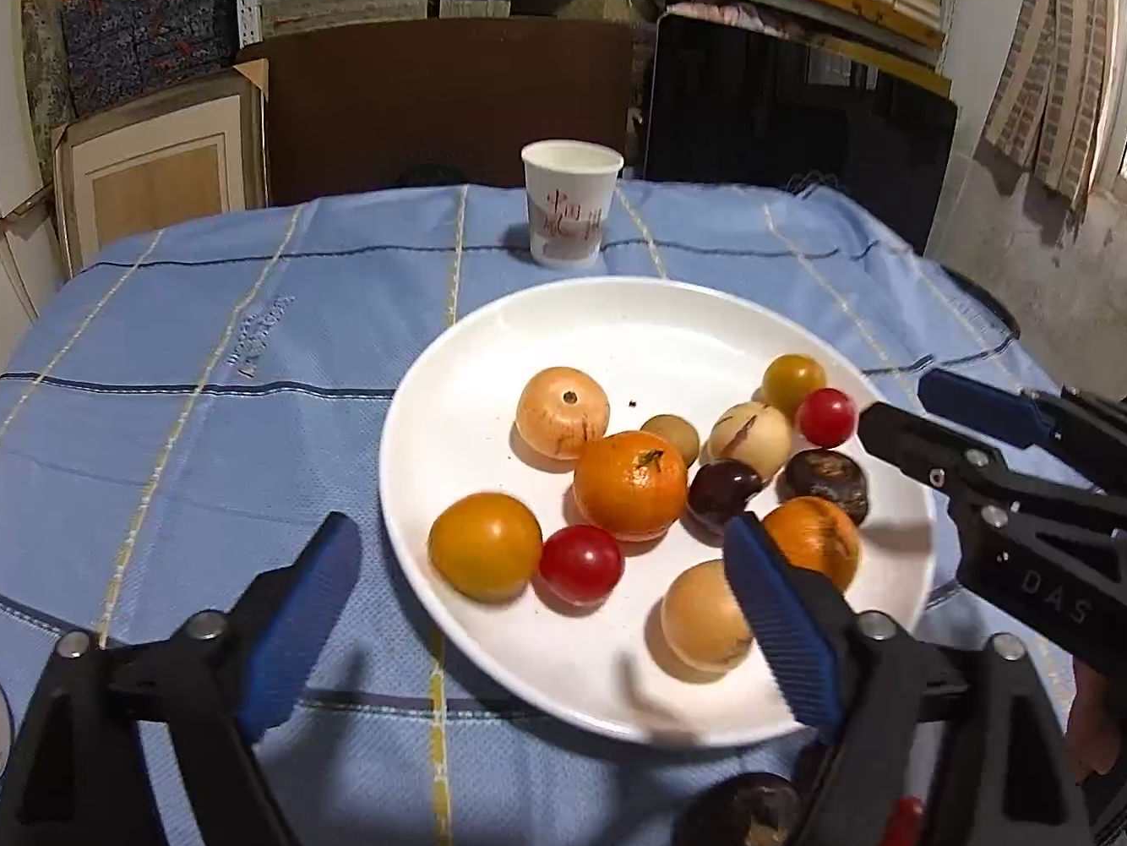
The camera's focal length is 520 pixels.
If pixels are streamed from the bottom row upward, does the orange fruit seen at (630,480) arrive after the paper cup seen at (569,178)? no
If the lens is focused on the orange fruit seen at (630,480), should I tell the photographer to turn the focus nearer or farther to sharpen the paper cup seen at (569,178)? farther
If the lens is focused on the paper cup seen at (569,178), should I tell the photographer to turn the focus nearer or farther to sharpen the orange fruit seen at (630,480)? nearer
